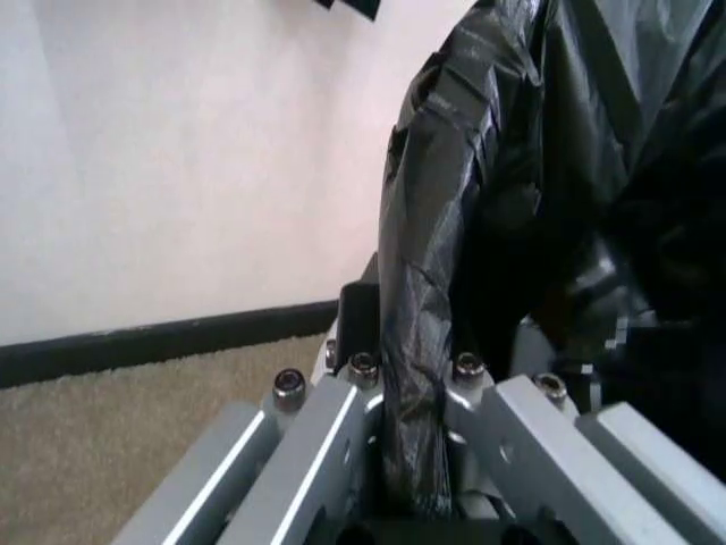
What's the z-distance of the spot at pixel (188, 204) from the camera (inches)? About 17 inches
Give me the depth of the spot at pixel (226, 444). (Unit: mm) About 73 millimetres
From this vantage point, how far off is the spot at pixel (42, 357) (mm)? About 436 millimetres
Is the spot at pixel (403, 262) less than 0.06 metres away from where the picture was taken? No
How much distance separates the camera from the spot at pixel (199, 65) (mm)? About 352 millimetres
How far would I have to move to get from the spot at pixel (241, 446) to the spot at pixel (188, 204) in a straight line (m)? About 0.40 metres
